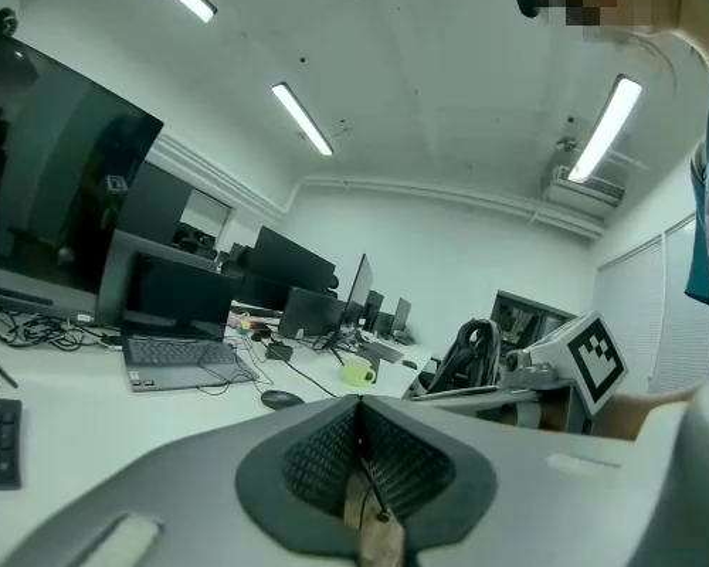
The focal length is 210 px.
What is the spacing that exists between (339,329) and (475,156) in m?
2.996

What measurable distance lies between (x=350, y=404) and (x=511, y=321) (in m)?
3.343

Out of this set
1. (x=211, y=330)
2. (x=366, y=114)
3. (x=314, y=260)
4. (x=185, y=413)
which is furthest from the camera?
(x=366, y=114)

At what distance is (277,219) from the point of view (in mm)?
3884

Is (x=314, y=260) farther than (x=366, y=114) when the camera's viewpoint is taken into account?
No

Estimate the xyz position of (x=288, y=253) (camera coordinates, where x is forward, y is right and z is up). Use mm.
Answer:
(1056, -333, 156)

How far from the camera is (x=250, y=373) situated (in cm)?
50.8

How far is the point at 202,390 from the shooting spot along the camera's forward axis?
1.186 feet

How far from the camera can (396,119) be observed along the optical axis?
2.347 meters

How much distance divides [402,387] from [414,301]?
6.862ft

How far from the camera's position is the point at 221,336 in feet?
2.022

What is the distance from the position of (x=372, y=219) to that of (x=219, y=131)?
259.0 cm

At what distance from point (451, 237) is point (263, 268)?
264.7cm

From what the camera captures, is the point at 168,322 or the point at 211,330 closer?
the point at 168,322

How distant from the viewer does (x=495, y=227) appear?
262.0 centimetres

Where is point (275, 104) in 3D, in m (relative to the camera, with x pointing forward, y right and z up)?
(2.410, -1.091, 2.509)

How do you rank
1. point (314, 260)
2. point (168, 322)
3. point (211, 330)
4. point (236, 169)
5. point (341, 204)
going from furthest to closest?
point (341, 204) → point (236, 169) → point (314, 260) → point (211, 330) → point (168, 322)

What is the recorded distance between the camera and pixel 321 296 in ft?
3.612

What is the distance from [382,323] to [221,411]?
6.074 feet

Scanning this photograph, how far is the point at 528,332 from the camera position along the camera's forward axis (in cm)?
246.0

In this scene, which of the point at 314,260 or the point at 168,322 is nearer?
the point at 168,322

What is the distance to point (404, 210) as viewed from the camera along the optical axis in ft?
10.307

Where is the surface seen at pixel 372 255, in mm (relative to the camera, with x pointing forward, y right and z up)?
(3189, 265, 417)
